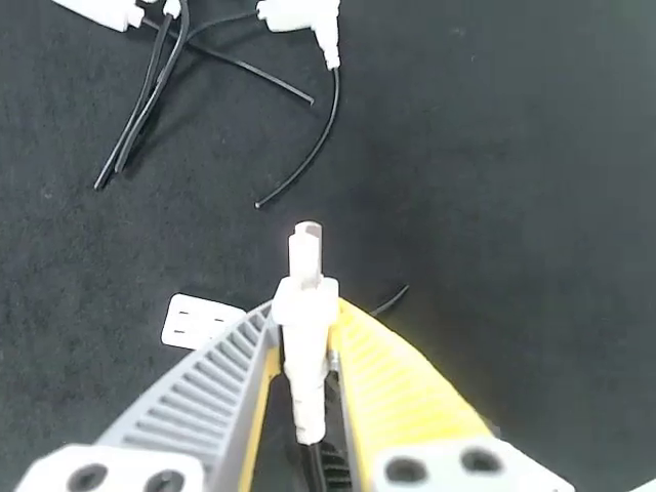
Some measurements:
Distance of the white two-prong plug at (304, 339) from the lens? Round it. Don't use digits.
five inches
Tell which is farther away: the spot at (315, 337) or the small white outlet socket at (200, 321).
the small white outlet socket at (200, 321)
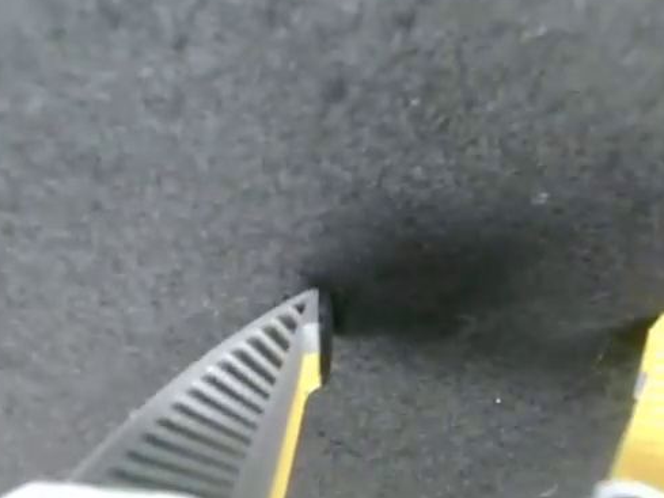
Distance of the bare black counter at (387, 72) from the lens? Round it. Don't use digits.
four inches
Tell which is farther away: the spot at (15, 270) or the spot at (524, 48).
the spot at (15, 270)
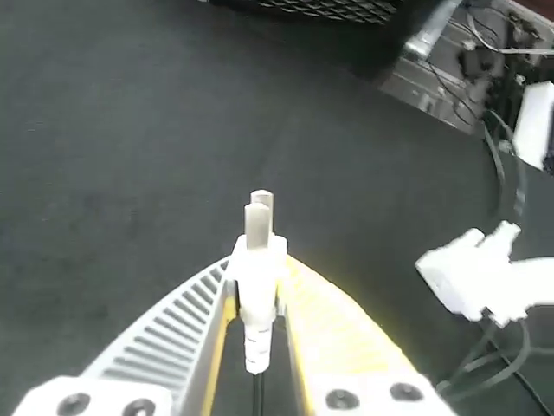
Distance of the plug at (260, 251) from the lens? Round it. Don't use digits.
five inches
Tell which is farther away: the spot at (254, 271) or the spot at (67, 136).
the spot at (67, 136)
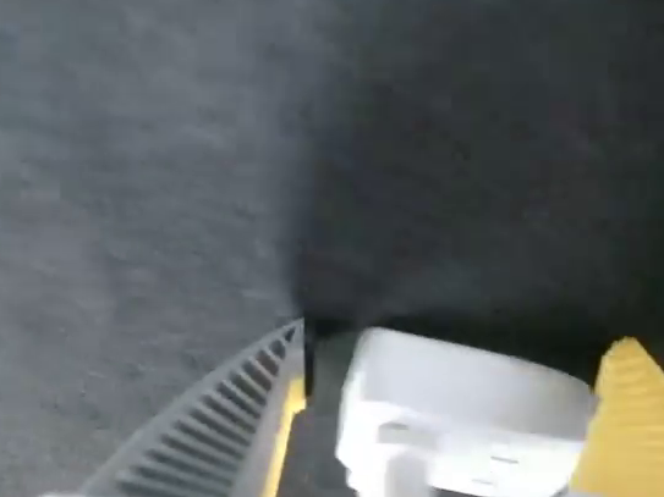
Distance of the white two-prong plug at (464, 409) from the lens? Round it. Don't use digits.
four inches
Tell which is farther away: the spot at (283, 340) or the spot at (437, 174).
the spot at (283, 340)
